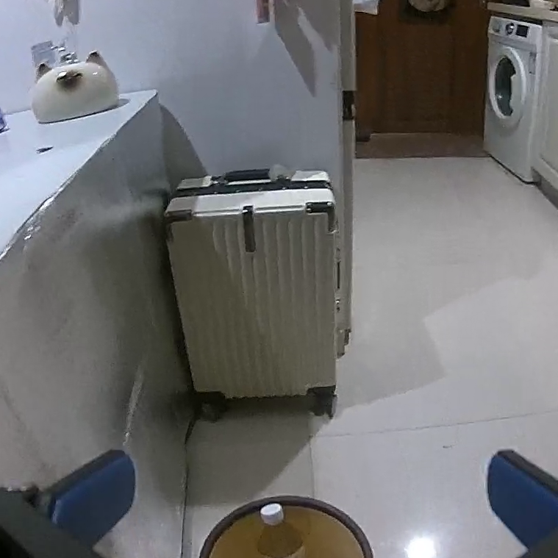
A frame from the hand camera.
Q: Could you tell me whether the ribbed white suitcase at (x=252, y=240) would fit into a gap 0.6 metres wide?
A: yes
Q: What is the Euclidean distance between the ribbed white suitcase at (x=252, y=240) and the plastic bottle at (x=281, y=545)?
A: 58.4 centimetres
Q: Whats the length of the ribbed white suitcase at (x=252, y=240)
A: 52.3 centimetres
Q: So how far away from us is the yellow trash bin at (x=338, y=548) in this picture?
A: 80.7 centimetres
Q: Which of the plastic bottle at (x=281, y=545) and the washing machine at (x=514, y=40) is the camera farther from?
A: the washing machine
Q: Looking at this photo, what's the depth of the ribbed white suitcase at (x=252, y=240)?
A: 107.6 centimetres
